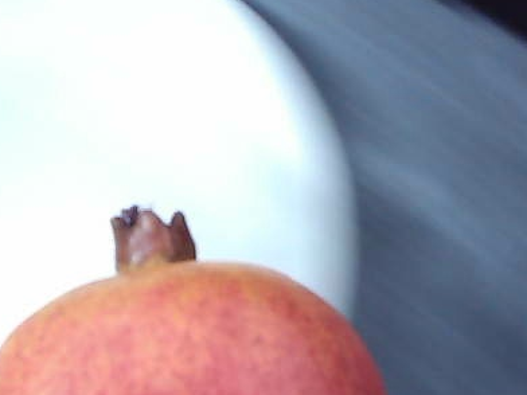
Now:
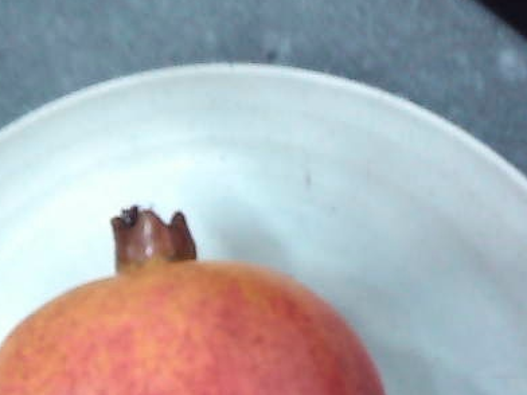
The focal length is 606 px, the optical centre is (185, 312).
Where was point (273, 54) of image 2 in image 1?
out of view
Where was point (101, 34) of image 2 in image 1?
out of view
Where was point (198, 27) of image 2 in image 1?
out of view
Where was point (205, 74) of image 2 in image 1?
out of view
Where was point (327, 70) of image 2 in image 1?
out of view
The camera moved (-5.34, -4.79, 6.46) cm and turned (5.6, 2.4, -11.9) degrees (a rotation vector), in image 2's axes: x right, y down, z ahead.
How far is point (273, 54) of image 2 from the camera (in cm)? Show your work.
In image 1: out of view, so can't triangulate
Estimated depth ~ 18.3 cm
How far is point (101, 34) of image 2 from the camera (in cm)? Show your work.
In image 1: out of view, so can't triangulate
Estimated depth ~ 19.5 cm
